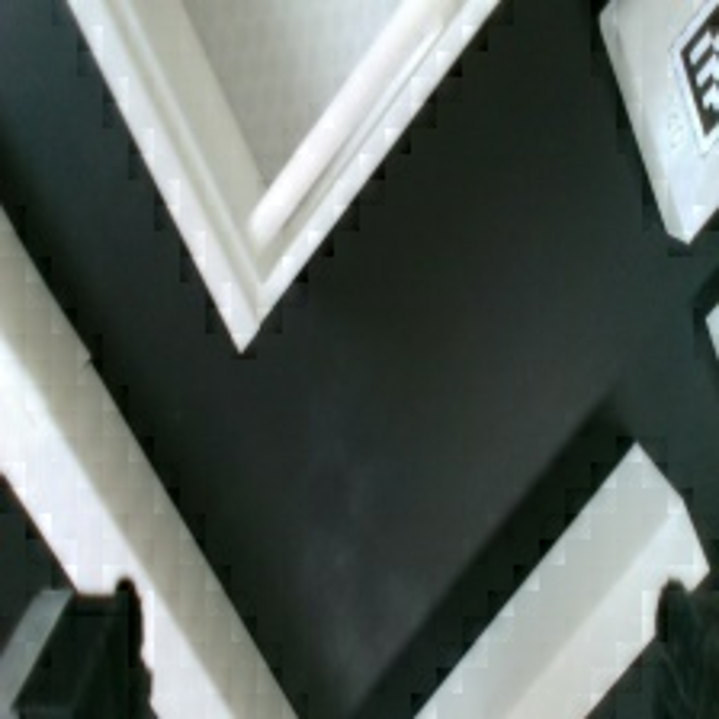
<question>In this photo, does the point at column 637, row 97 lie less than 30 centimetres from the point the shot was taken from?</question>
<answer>Yes.</answer>
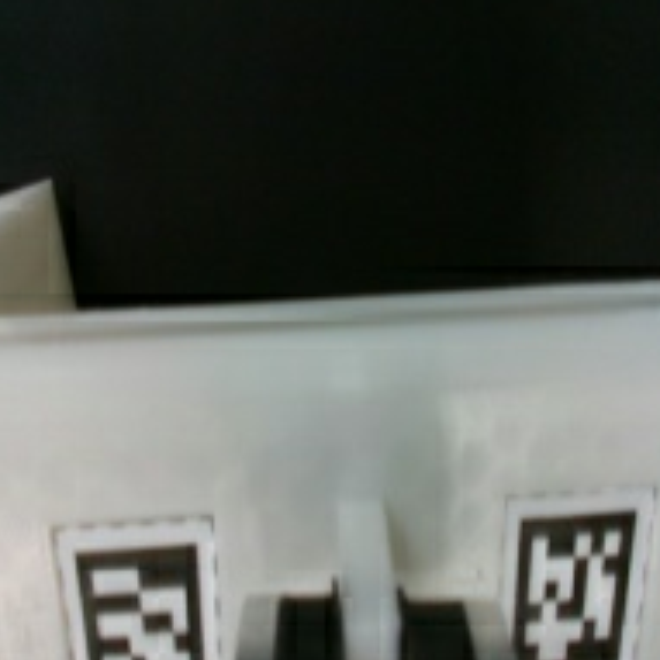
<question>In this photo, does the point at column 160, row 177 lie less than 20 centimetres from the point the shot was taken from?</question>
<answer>Yes.</answer>
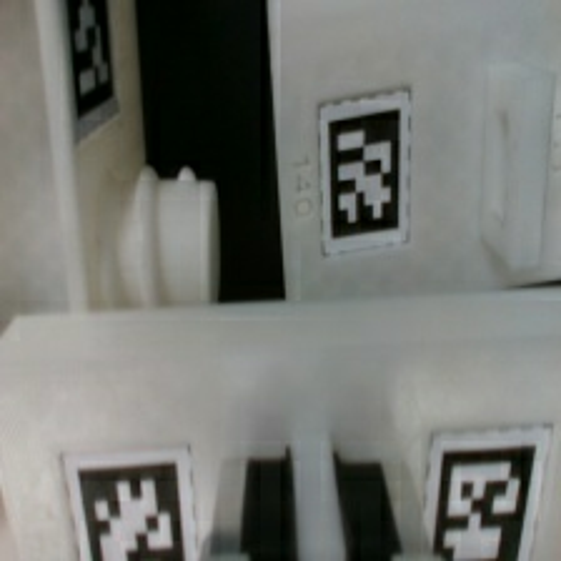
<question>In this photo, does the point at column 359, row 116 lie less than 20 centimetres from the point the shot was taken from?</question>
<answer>Yes.</answer>
